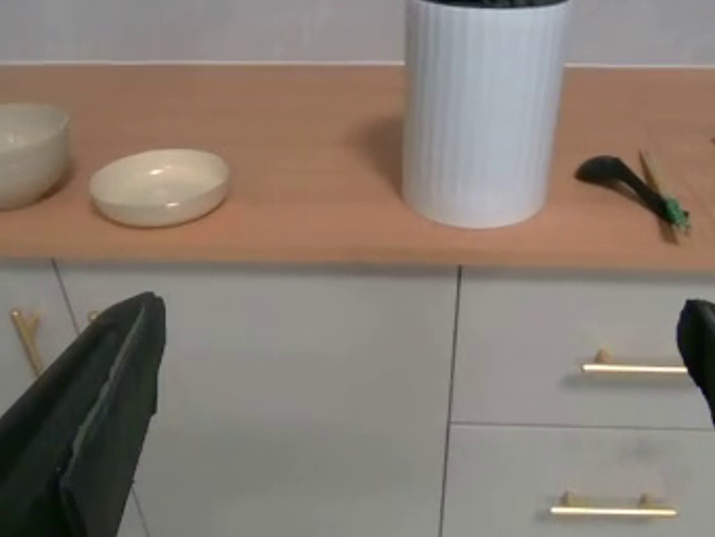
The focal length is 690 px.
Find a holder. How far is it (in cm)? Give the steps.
Pixel: (485, 97)
Edge pixels: (408, 100), (559, 103)
Span in the image = sqrt((559 - 408)^2 + (103 - 100)^2) = 151 px
True span: about 12.7 cm
Depth = focal length * true span / span in the image = 690 * 12.7 / 151 = 58.0 cm
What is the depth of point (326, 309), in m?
0.654
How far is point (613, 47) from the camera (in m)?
1.024
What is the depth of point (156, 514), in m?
0.885
